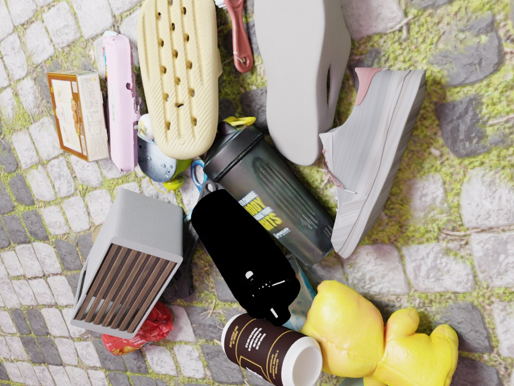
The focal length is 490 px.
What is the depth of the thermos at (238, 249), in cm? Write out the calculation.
Edges: (201, 198), (288, 320)
Real size parallel to the image plane ~ 20.7 cm
Apparent size = sqrt((288 - 201)**2 + (320 - 198)**2) = 150 px
Distance = focal length * real size / apparent size = 490 * 20.7 / 150 = 67.6 cm
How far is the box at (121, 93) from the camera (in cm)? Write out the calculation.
Edges: (118, 33), (127, 172)
Real size parallel to the image plane ~ 21.9 cm
Apparent size = sqrt((127 - 118)**2 + (172 - 33)**2) = 139 px
Distance = focal length * real size / apparent size = 490 * 21.9 / 139 = 77.2 cm
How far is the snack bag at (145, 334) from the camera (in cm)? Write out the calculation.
Edges: (108, 350), (171, 314)
Real size parallel to the image plane ~ 14.3 cm
Apparent size = sqrt((171 - 108)**2 + (350 - 314)**2) = 73 px
Distance = focal length * real size / apparent size = 490 * 14.3 / 73 = 96.0 cm
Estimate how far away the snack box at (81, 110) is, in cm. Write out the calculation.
Edges: (72, 70), (88, 161)
Real size parallel to the image plane ~ 15.9 cm
Apparent size = sqrt((88 - 72)**2 + (161 - 70)**2) = 92 px
Distance = focal length * real size / apparent size = 490 * 15.9 / 92 = 84.7 cm
